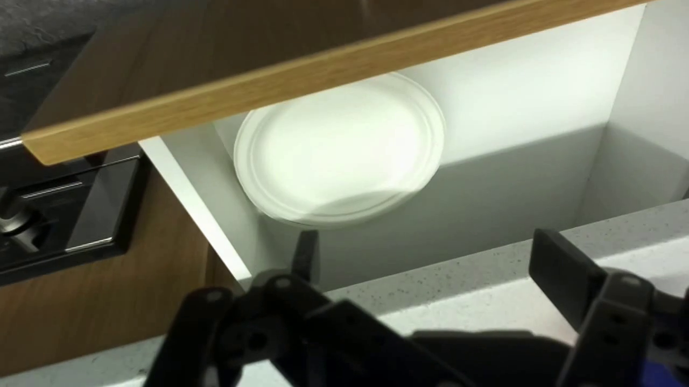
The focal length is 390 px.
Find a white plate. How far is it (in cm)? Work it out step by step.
Location: (344, 151)
Opposite edges: (240, 183), (444, 127)
Apparent size = √((444 - 240)² + (183 - 127)²) = 212 px
Actual size ≈ 18.3 cm
Distance from the camera = focal length · actual size / apparent size = 390 · 18.3 / 212 = 33.7 cm
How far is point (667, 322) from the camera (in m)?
0.110
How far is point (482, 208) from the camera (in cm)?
45.9
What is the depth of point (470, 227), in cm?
47.4
